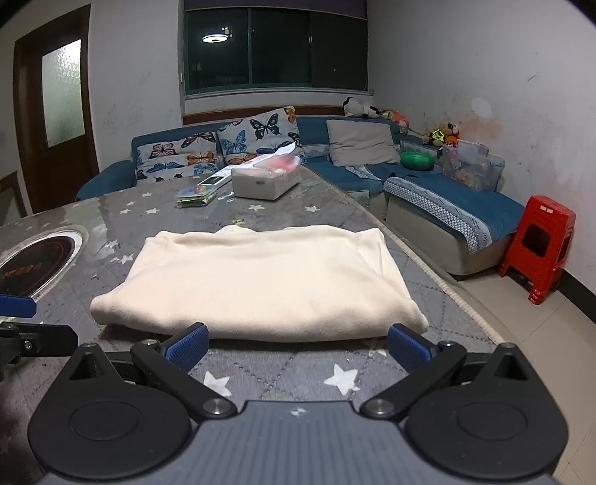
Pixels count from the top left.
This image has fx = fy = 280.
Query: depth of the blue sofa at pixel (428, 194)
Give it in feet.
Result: 4.7 feet
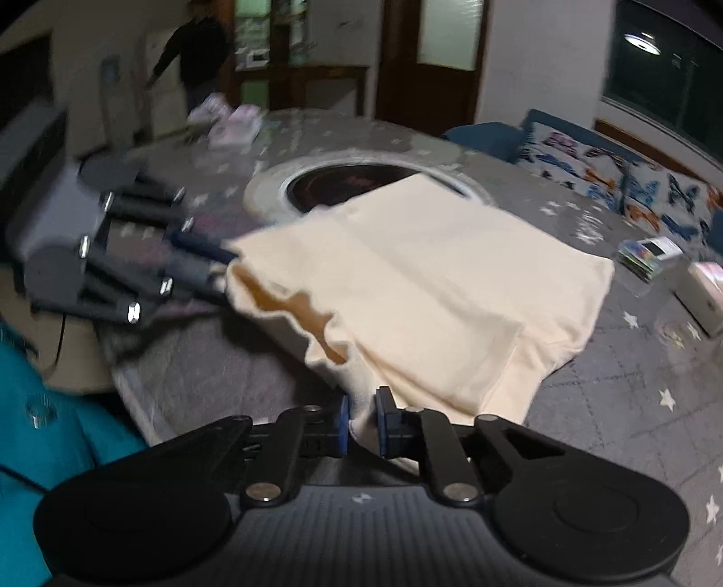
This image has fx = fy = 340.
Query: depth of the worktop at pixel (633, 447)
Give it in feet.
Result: 0.5 feet
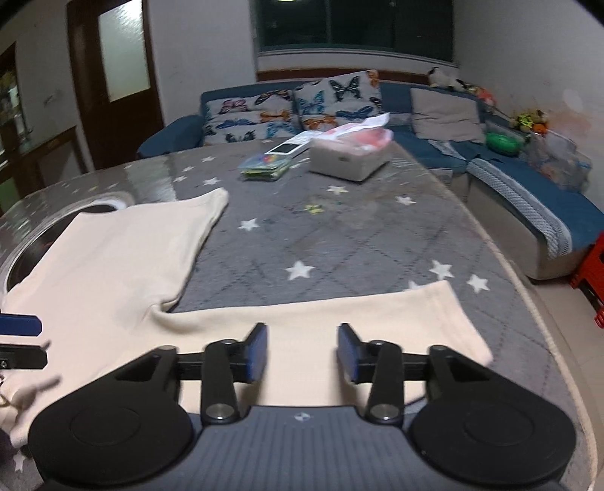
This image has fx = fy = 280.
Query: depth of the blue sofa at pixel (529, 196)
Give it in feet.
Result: 3.3 feet
